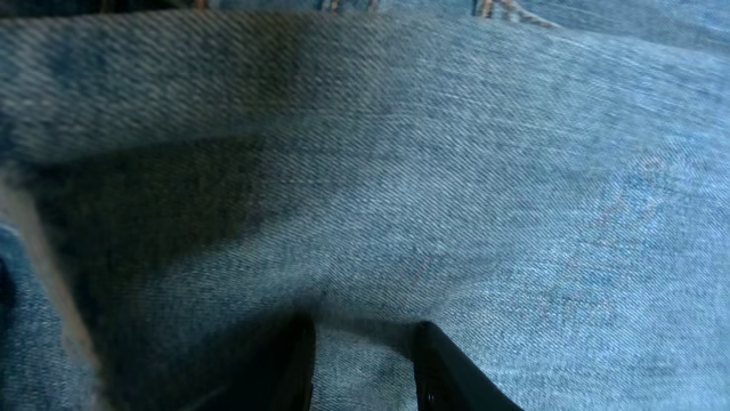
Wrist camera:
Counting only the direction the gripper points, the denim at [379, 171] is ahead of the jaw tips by 1.0 cm.
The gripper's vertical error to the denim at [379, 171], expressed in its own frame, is 4.2 cm up.
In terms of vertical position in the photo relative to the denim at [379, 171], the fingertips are further down.
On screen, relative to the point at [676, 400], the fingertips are higher.
